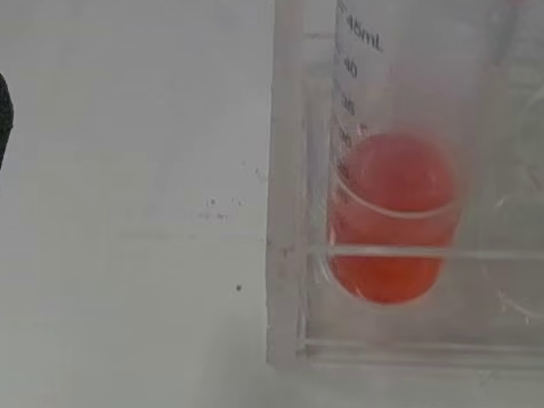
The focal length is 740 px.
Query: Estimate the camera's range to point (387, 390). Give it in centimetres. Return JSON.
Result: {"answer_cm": 20.2}
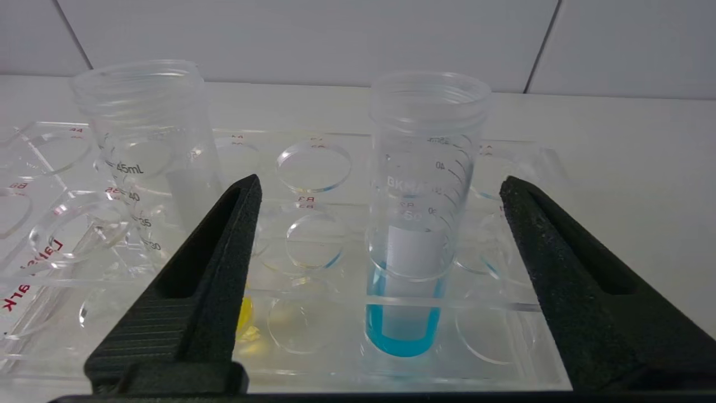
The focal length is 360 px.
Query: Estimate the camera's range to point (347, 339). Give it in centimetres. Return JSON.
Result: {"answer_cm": 17.2}
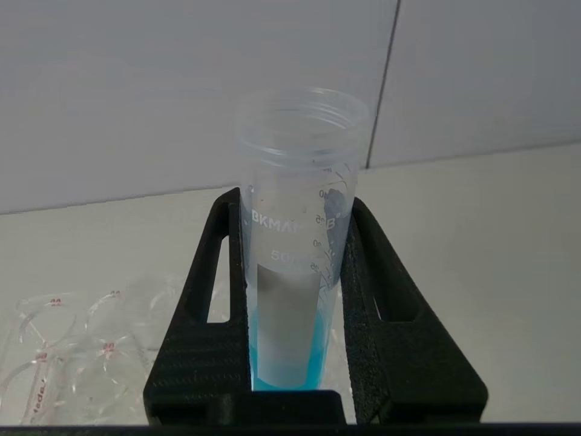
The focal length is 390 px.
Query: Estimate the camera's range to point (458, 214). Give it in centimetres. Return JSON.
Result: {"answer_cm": 40.6}
